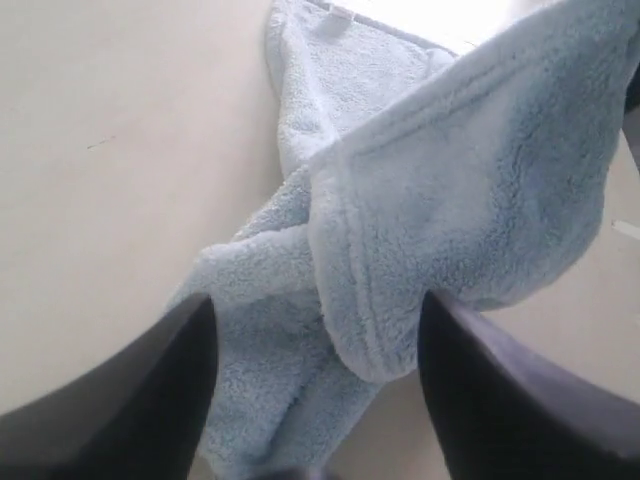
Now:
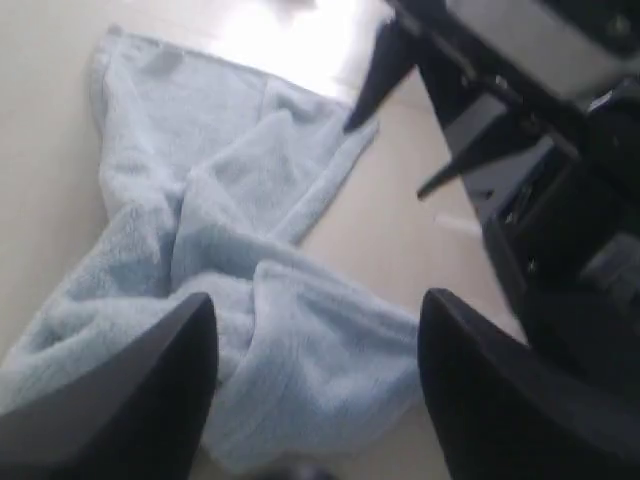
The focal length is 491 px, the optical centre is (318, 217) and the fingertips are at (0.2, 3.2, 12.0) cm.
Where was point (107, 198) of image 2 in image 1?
[283, 156]
